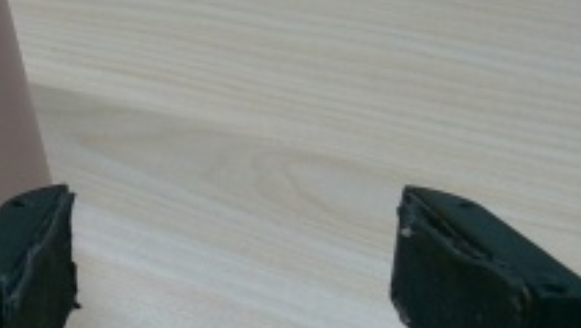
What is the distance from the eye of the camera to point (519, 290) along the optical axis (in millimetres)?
75

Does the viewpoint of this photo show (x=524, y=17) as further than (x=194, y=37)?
Yes

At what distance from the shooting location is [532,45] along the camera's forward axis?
32.9cm

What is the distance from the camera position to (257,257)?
21.4cm

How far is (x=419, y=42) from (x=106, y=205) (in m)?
0.185

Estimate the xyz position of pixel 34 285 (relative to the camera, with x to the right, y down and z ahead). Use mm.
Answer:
(-34, 16, 74)

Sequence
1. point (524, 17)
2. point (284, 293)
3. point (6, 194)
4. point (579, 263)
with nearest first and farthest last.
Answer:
point (6, 194)
point (284, 293)
point (579, 263)
point (524, 17)

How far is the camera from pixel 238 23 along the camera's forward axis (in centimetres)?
32.5

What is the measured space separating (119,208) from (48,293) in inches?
5.77

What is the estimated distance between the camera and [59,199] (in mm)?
92

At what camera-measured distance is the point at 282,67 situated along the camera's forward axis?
0.299m

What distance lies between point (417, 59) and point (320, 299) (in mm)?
154

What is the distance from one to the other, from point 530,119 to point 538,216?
59 mm

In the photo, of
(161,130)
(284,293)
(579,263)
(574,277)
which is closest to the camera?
(574,277)

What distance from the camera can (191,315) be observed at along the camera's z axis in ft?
0.635

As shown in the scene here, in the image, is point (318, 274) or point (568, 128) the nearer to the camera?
point (318, 274)

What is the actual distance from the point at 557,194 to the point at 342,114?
8.9 centimetres

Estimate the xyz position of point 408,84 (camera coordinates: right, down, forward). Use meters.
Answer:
(0.053, -0.037, 0.297)

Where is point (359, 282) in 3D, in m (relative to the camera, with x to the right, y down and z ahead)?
(0.023, 0.041, 0.211)

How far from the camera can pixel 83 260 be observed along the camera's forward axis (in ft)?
0.670

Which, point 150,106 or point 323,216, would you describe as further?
point 150,106

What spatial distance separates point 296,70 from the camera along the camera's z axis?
297 mm
